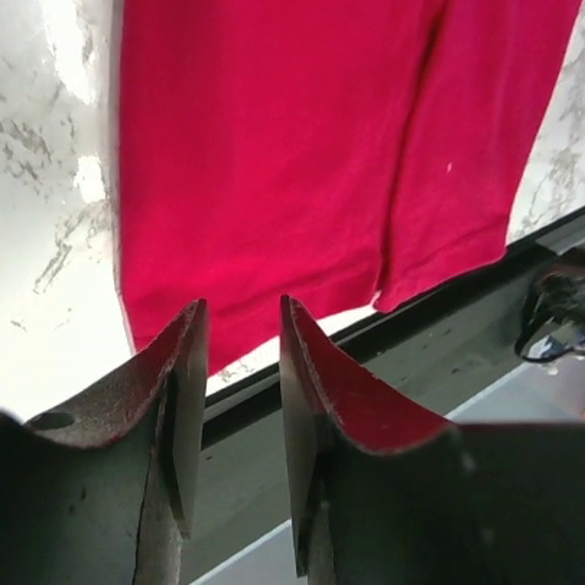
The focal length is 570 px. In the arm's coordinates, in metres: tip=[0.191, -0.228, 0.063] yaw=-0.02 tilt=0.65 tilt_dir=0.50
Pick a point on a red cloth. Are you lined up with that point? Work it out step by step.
Red cloth: at (340, 68)
Where the gripper would land, going straight down: (152, 224)
Gap right in the image ≈ 0.075 m
Gap up in the image ≈ 0.040 m
Image right, in the arm's axes = (cos(yaw), sin(yaw)) = (cos(-0.02), sin(-0.02)) = (1.000, -0.020)
Image up, in the arm's axes = (-sin(yaw), cos(yaw)) = (0.020, 1.000)
Move = gap right × image right + gap up × image up = 0.075 × (1.000, -0.020) + 0.040 × (0.020, 1.000) = (0.076, 0.038) m
Goal = tip + move = (0.191, -0.228) + (0.076, 0.038) = (0.267, -0.190) m
Distance to move = √(0.076² + 0.038²) = 0.085 m
Lined up (within 0.02 m)? 0.085 ≥ 0.02, so no
